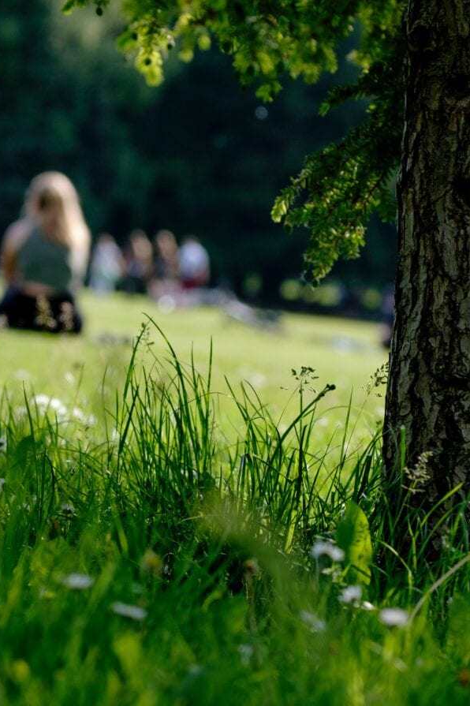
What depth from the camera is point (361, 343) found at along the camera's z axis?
24.7m

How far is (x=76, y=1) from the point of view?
3.71 metres

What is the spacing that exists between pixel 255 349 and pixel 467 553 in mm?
13957

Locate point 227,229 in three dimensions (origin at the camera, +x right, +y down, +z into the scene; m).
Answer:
(-0.31, -5.09, 50.93)

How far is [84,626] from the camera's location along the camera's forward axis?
2475 millimetres

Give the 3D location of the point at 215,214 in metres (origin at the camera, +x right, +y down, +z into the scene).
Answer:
(-0.80, -5.70, 51.10)

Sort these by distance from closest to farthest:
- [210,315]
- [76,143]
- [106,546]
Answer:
[106,546] < [210,315] < [76,143]

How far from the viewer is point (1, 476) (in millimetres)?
3491

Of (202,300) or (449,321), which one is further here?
(202,300)

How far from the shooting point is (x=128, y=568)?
9.04 feet

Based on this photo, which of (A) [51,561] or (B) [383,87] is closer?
(A) [51,561]

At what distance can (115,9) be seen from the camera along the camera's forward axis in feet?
131

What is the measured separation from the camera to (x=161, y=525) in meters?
3.32

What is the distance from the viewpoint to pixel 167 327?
21.6 m

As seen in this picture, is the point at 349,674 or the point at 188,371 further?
the point at 188,371

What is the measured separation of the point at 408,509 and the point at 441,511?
9cm

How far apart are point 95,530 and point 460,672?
3.28 feet

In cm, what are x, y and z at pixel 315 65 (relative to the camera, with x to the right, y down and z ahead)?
(29, -105, 449)

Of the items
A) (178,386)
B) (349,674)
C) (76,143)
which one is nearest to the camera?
(349,674)

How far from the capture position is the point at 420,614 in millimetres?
2713

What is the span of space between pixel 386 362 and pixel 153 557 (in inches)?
50.4

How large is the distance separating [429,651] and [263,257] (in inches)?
1891

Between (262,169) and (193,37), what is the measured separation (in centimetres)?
4627
